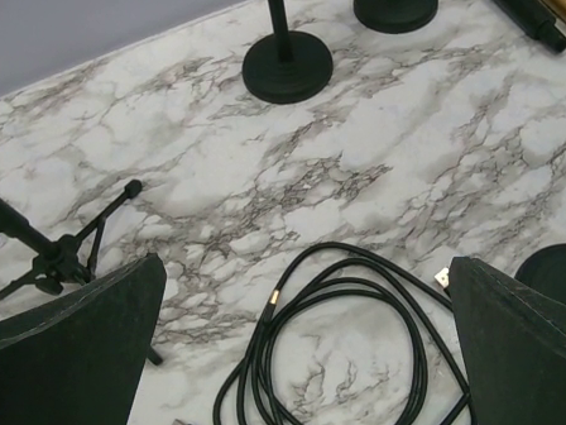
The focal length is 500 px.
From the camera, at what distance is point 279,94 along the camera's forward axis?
57.2 cm

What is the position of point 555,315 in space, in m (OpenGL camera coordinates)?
(0.053, -0.020, -0.091)

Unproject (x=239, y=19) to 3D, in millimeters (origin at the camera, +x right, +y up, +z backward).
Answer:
(-57, 256, -663)

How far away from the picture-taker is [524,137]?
50.9 centimetres

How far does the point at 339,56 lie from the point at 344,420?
0.416 m

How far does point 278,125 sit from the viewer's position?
0.565m

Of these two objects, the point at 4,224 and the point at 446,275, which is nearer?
the point at 4,224

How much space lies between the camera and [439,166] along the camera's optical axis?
507mm

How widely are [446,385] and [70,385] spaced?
0.369 m

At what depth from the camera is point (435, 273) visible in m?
0.452

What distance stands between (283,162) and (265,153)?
2.4 cm

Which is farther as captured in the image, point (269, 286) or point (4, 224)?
point (269, 286)

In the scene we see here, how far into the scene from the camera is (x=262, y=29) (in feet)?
2.123

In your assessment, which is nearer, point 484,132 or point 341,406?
point 341,406

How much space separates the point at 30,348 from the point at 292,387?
36.3 cm

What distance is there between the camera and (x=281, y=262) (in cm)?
48.2

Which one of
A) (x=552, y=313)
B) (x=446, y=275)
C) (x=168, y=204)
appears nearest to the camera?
(x=552, y=313)

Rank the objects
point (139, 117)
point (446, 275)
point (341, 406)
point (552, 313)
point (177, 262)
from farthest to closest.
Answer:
point (139, 117)
point (177, 262)
point (446, 275)
point (341, 406)
point (552, 313)

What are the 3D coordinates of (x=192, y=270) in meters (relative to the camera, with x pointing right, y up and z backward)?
(-0.087, -0.056, -0.493)

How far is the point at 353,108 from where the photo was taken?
562 millimetres

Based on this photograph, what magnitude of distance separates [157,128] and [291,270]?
0.246m

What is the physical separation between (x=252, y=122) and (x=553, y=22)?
0.376 metres

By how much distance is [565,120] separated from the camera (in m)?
0.511
